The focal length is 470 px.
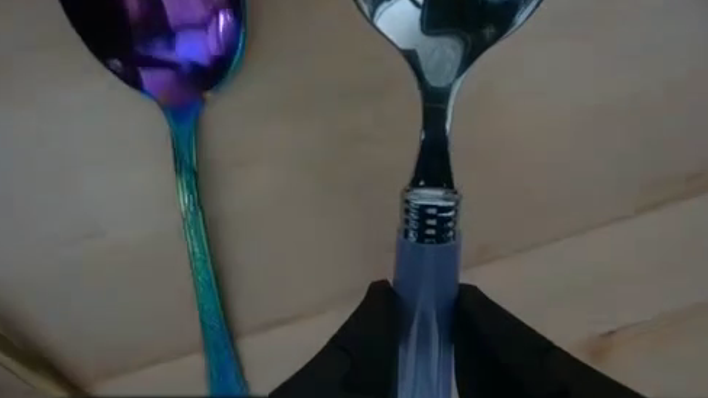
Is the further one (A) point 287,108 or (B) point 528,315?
(B) point 528,315

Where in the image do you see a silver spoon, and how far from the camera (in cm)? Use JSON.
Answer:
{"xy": [428, 180], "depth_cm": 8.6}

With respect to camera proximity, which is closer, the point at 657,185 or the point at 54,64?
the point at 54,64

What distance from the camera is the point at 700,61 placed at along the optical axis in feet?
0.463

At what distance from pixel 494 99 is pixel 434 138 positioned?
0.226 feet

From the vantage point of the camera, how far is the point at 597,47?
0.455 ft

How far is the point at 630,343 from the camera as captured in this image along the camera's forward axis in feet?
0.578

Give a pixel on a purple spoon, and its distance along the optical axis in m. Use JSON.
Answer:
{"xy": [182, 93], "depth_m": 0.131}

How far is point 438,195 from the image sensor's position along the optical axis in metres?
0.086

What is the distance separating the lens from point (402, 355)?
3.51 inches

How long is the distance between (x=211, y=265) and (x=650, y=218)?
5.97 inches

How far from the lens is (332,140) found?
144 millimetres

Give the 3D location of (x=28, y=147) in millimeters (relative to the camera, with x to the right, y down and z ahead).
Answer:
(-92, -14, 140)

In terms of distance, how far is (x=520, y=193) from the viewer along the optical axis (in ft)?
0.502

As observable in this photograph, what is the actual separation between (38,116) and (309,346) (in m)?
0.109

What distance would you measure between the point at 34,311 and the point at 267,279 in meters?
0.076

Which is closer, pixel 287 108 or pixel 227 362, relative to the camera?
pixel 287 108

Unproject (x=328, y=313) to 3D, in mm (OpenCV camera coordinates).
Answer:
(-9, 40, 164)

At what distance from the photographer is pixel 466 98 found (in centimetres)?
14.2
